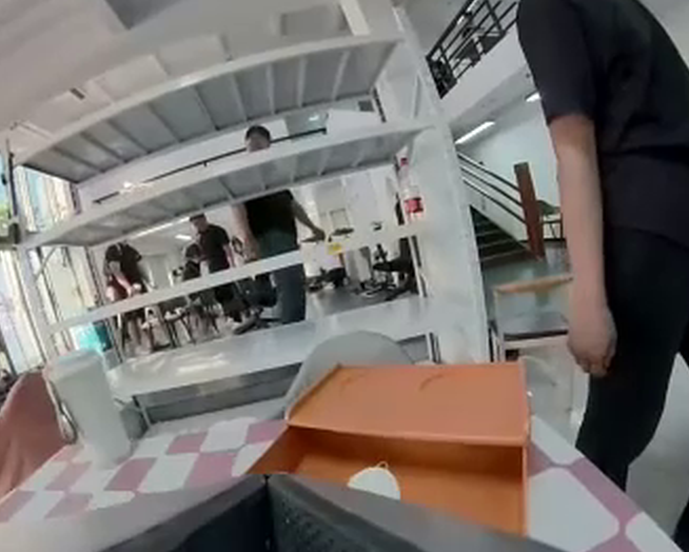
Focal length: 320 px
<question>Depth check: which is nearer the camera, the point at (272, 152) or the box at (424, 439)?</question>
<answer>box at (424, 439)</answer>
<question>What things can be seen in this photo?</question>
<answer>An orange box, a white object inside it, a white cup-like container, a checked table, a white shelving unit, a bottle with a red label, a staircase and several people are in view.</answer>
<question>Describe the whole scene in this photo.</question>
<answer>A table with a pink and white checked covering holds an open orange box with a small white object inside, and a white cup-like container stands to the left. Behind the table is a white metal shelving unit, with several people in dark clothes beyond it. Another person in dark clothes stands close by on the right, and a staircase is visible in the background.</answer>
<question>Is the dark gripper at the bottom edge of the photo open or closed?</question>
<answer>It looks closed.</answer>
